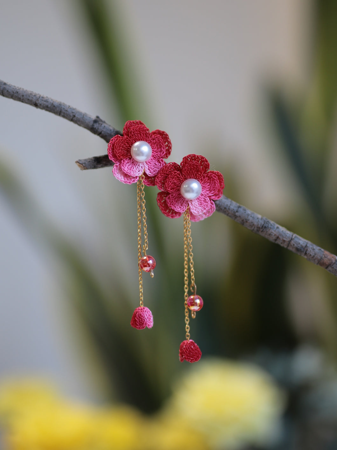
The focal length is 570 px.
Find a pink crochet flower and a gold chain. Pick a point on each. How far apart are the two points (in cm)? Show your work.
Pink crochet flower: pixel (176, 180), depth ≈ 19.7 cm
Gold chain: pixel (140, 238), depth ≈ 20.4 cm
Gap in the image plane ≈ 2.4 cm
Depth gap = 20.4 - 19.7 = 0.7 cm
Total distance = sqrt(gap in the image plane^2 + depth gap^2) = sqrt(2.4^2 + 0.7^2) = 2.5 cm
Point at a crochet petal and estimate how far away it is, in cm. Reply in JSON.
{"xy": [197, 160], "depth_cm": 19.9}
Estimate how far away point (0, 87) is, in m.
0.17
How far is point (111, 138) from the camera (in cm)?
18.9
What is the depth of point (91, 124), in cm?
17.9
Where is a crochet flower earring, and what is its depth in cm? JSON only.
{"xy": [140, 170], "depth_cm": 19.7}
